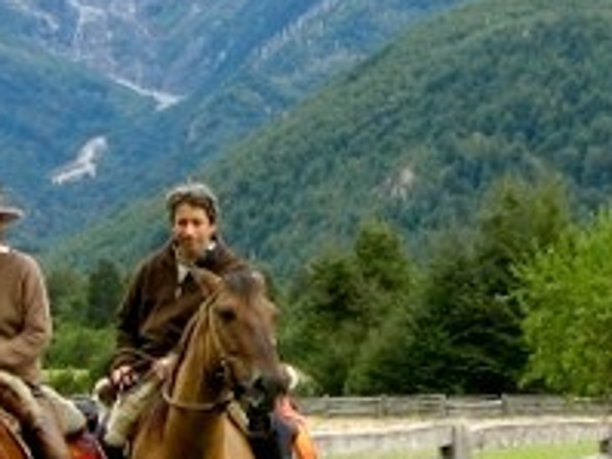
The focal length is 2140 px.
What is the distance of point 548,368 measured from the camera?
6065cm

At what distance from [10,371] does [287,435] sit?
1.53m

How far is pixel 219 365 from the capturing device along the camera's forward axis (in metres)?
10.7

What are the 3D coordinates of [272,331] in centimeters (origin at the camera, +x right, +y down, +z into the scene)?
(-16, 49, 1035)

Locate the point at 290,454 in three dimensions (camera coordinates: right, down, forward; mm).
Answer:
(-83, 1216, 11568)

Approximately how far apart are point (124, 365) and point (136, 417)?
0.36 m

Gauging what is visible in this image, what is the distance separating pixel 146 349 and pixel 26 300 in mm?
740

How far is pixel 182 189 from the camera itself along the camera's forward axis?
11460 millimetres

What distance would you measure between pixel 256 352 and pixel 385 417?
64836mm

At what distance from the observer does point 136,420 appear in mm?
11379

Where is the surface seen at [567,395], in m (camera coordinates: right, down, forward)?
(9.27, 5.89, 75.43)

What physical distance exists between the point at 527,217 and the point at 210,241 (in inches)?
2693

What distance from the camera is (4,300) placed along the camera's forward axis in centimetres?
1134

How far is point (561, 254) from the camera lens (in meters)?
62.1

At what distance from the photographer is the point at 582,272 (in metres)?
56.4

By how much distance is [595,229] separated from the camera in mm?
60249

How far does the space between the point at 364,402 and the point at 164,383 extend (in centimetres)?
6586

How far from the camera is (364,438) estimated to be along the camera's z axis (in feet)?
51.3
